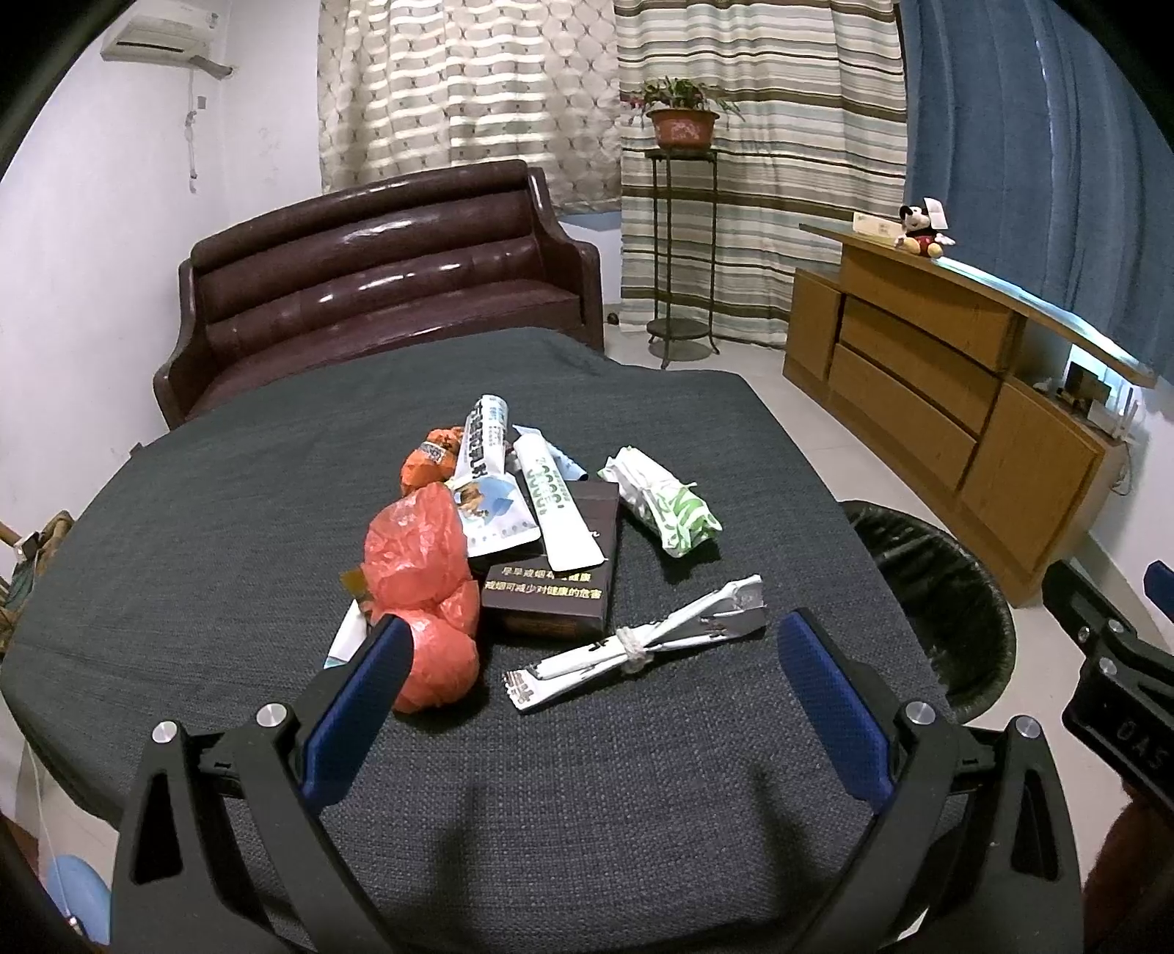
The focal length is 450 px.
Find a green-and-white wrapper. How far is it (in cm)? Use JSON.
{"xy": [665, 503], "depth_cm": 20.6}
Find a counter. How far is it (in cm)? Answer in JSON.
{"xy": [221, 529], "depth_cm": 24.4}
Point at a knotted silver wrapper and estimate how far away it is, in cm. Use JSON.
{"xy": [646, 643], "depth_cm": 16.6}
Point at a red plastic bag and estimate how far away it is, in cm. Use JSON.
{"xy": [423, 588], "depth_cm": 15.3}
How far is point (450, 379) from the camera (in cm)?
44.2
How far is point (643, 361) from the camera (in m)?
1.87
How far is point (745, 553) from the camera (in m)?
0.22
